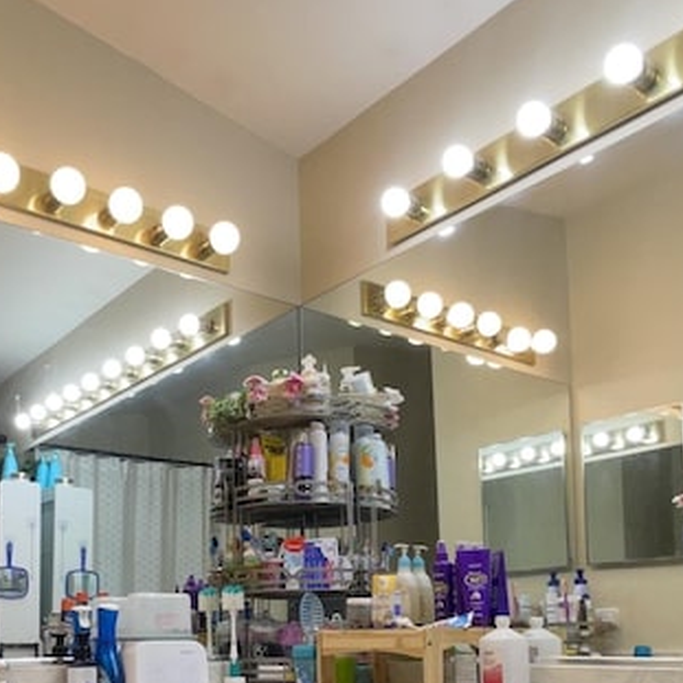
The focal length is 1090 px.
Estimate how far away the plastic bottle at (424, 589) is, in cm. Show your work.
Opposite edges: (419, 545), (428, 623)
True span ≈ 18.2 cm
Span in pixels = sqrt((428 - 419)^2 + (623 - 545)^2) = 79 px
Depth = focal length * true span / span in pixels = 1090 * 18.2 / 79 = 251.1 cm
